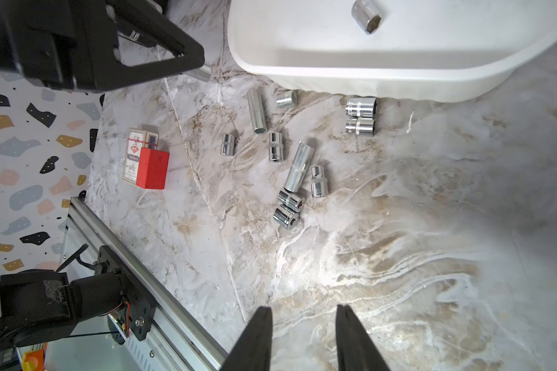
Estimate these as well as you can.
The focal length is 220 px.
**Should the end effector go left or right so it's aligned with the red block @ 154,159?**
left

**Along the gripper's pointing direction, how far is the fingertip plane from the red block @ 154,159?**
26.5 cm

